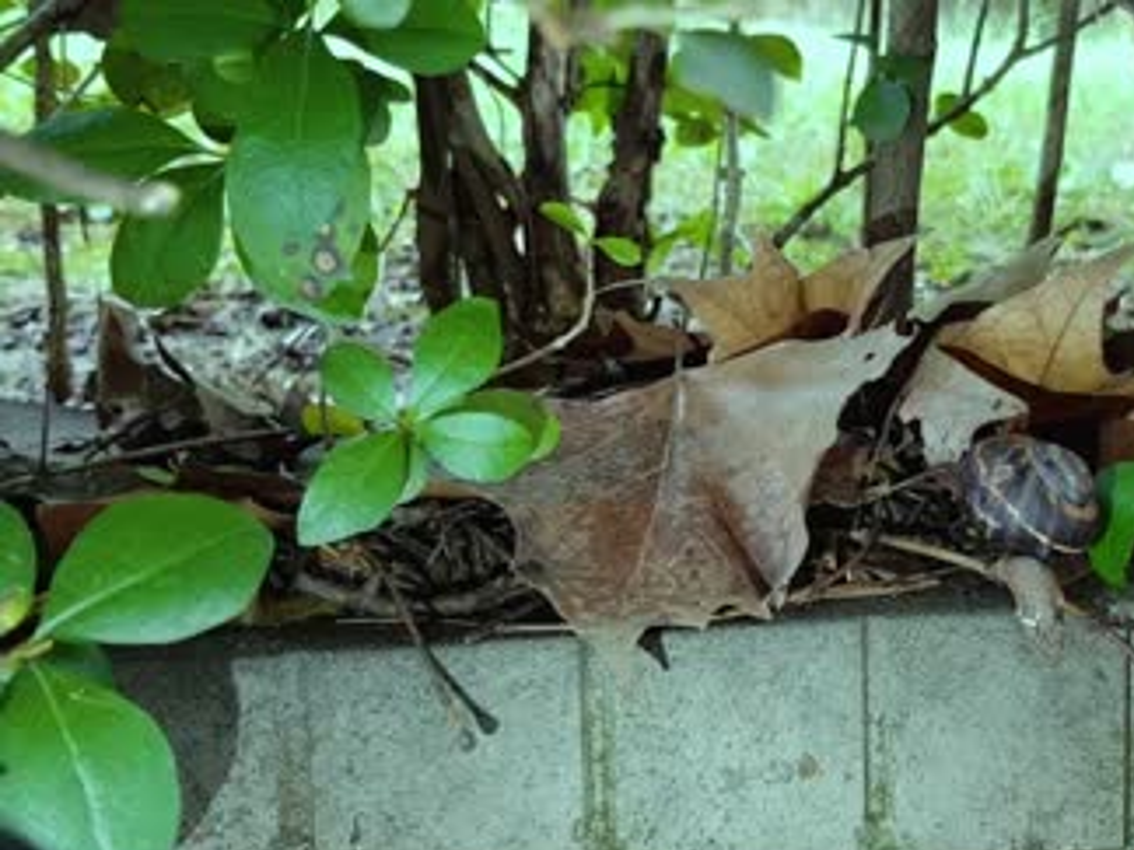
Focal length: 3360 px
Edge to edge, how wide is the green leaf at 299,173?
3.1 cm.

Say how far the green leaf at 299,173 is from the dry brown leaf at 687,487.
12.9 cm.

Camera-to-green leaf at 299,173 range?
74.4 cm.

